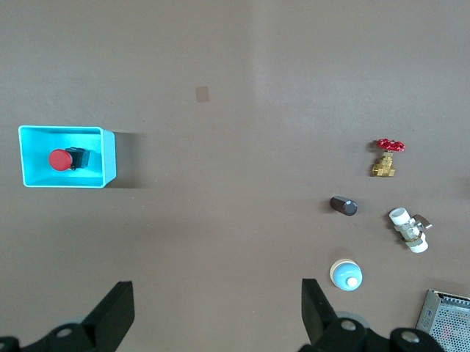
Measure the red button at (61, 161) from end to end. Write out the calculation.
Actual span ~ 3.9 cm
Endpoints: (51, 151), (68, 168)
Span in pixels = sqrt((68 - 51)**2 + (168 - 151)**2) = 24 px
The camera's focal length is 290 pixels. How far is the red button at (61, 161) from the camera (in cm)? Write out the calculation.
Distance from the camera = focal length * actual span / span in pixels = 290 * 3.9 / 24 = 47.1 cm
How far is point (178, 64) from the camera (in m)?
0.543
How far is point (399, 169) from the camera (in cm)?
58.3
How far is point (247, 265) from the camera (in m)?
0.608
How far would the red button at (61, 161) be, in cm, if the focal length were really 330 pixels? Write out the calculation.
Distance from the camera = focal length * actual span / span in pixels = 330 * 3.9 / 24 = 53.6 cm
